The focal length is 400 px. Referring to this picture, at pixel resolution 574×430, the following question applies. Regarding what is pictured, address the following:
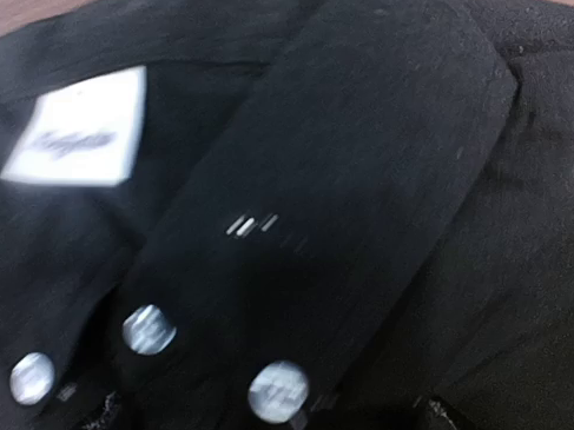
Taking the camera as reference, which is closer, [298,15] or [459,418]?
[459,418]

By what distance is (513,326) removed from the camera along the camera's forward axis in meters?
0.11

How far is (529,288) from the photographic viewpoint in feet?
0.36

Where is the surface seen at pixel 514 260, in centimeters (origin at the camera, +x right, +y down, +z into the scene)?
(7.3, 1.5, 11.4)

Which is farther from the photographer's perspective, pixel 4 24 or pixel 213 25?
pixel 4 24

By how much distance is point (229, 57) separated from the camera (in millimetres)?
148

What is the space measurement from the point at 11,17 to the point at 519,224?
1.012ft

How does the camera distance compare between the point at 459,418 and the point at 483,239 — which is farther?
the point at 483,239

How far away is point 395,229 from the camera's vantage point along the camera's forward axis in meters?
0.12

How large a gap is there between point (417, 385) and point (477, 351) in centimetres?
2.1

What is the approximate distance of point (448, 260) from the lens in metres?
0.12

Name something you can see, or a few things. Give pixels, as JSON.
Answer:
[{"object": "white label", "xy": [78, 127]}]

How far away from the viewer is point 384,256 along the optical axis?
114mm

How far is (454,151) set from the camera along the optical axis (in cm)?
12.2

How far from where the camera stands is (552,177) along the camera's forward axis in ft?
0.40

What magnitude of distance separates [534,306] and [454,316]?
28mm

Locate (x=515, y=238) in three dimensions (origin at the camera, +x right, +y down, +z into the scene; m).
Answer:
(0.075, 0.008, 0.116)
